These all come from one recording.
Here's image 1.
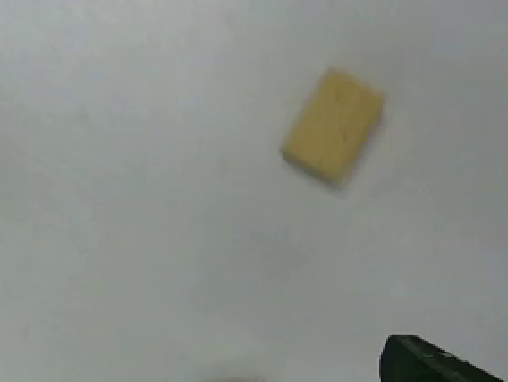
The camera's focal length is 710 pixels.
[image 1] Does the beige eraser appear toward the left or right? Right.
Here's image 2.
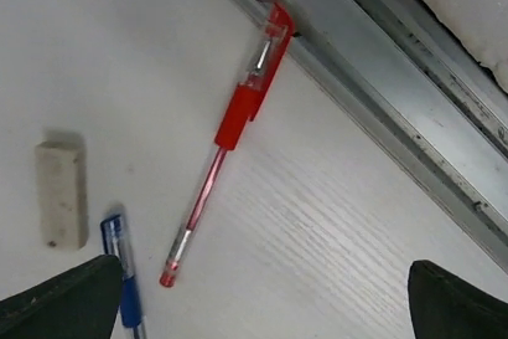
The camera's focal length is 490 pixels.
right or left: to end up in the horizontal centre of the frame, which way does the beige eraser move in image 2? Right.
